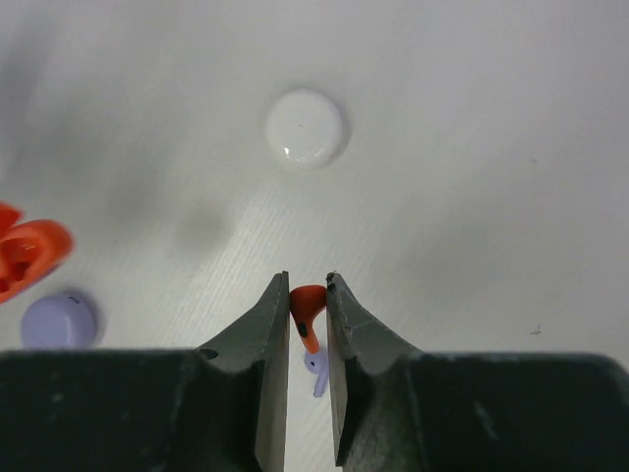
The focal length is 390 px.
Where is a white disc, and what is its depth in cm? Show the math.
Location: (305, 123)
Edge pixels: (277, 101), (332, 156)
Span in pixels = √((332 − 277)² + (156 − 101)²) = 78 px
True span ≈ 4.8 cm
Distance = focal length × true span / span in pixels = 390 × 4.8 / 78 = 24.0 cm
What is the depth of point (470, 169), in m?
0.241
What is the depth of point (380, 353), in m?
0.074
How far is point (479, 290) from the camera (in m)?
0.243
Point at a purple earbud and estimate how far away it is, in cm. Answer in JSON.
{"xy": [317, 364], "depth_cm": 24.5}
